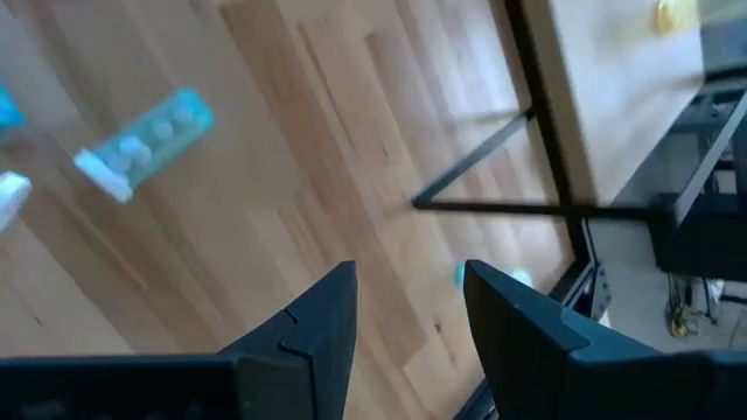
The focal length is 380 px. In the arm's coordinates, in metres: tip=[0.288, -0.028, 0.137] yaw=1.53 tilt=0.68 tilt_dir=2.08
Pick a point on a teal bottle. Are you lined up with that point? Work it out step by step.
Teal bottle: at (147, 142)
Going straight down, the gripper lands at: (259, 234)
Gap right in the image: about -0.060 m
Gap up in the image: about 0.051 m
Image right, in the arm's axes = (cos(yaw), sin(yaw)) = (cos(1.53), sin(1.53)) = (0.041, 0.999)
Image up, in the arm's axes = (-sin(yaw), cos(yaw)) = (-0.999, 0.041)
Move = gap right * image right + gap up * image up = -0.060 * (0.041, 0.999) + 0.051 * (-0.999, 0.041) = (-0.053, -0.058) m
Goal = tip + move = (0.288, -0.028) + (-0.053, -0.058) = (0.235, -0.086) m
Distance to move = sqrt((-0.053)^2 + (-0.058)^2) = 0.079 m
Lined up (within 0.02 m)? 0.079 >= 0.02, so no
